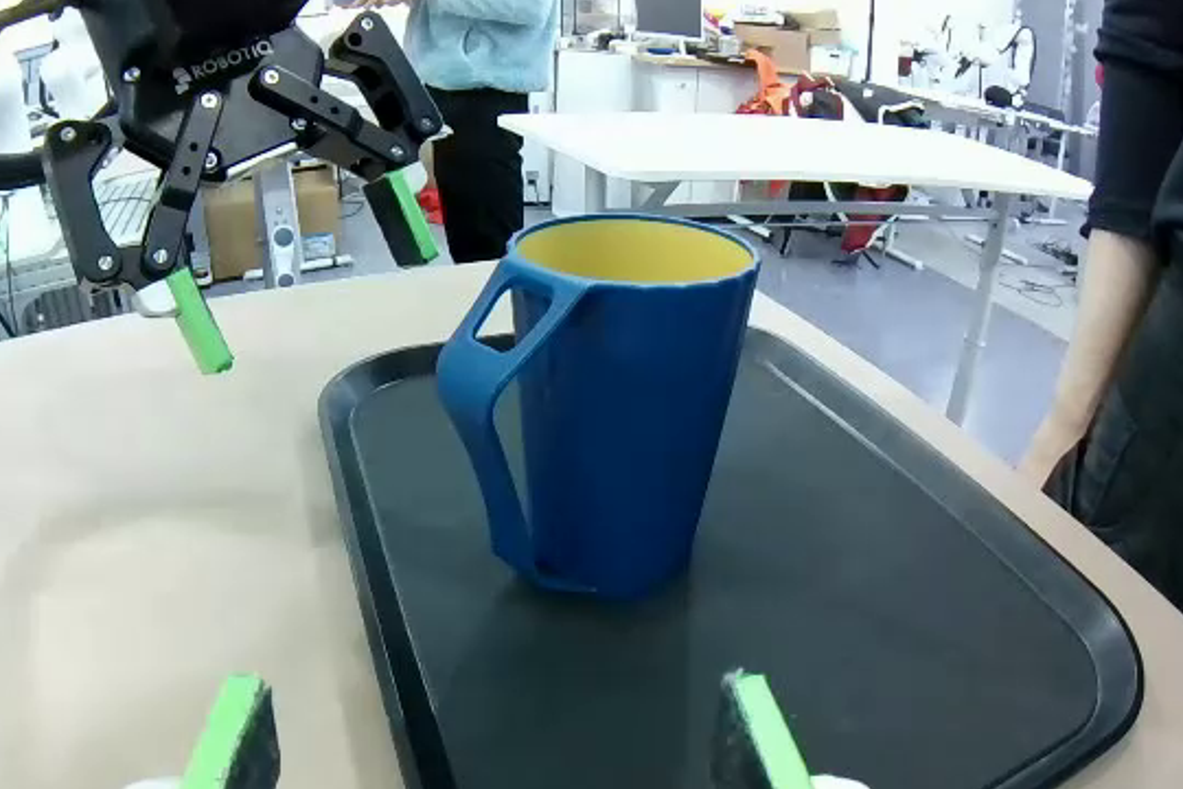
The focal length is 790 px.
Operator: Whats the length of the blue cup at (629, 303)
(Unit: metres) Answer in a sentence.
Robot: The longest side of the blue cup at (629, 303) is approximately 0.132 metres.
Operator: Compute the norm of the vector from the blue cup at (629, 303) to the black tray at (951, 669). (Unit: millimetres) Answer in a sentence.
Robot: The segment joining the blue cup at (629, 303) and the black tray at (951, 669) has a length of 170 millimetres.
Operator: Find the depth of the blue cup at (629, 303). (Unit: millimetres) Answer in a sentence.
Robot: Seen from the camera, the blue cup at (629, 303) lies at a depth of 206 millimetres.
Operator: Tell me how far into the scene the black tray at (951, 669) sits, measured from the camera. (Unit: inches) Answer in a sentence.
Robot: Looking through the camera, the black tray at (951, 669) is about 9.3 inches away.
